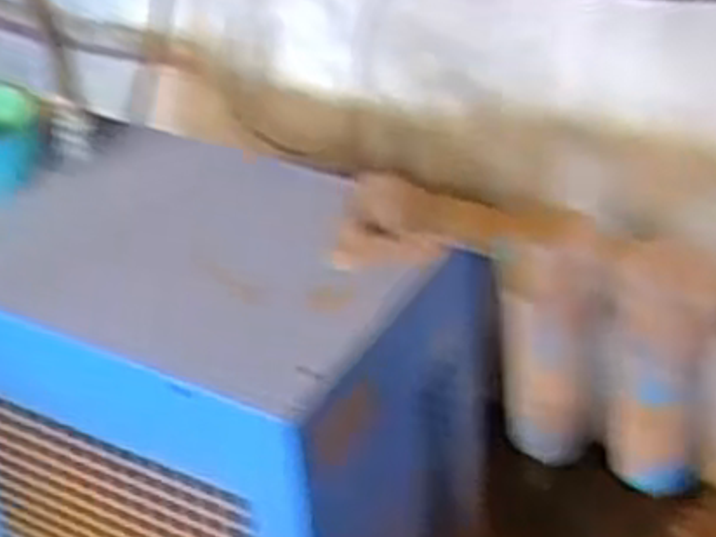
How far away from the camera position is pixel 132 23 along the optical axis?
79.82 inches

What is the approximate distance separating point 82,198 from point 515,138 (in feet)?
2.011

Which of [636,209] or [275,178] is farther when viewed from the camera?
[636,209]

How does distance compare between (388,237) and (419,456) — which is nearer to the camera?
(388,237)

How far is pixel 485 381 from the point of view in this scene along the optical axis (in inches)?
56.67

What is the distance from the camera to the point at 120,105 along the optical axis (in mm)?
2151

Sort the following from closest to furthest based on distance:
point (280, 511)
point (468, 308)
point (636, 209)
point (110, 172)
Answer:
point (280, 511)
point (468, 308)
point (110, 172)
point (636, 209)

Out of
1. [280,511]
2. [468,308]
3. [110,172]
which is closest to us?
[280,511]

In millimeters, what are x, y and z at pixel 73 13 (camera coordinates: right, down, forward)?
(-469, -421, 2055)

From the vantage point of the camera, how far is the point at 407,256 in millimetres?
1290

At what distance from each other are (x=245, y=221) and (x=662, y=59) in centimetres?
56.7

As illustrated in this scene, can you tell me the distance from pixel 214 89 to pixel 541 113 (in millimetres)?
499

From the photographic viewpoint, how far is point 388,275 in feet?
4.240

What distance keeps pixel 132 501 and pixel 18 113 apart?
0.522 m

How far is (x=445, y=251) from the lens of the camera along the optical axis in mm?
1273

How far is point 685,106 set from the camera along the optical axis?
1.585 meters

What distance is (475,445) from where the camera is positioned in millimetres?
1502

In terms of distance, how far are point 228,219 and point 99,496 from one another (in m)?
0.352

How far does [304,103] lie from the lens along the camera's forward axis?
6.245ft

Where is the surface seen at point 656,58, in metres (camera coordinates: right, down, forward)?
(0.378, -0.266, 1.566)

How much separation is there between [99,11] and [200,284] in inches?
29.02

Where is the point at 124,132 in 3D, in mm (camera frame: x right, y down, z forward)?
(-287, -166, 1522)
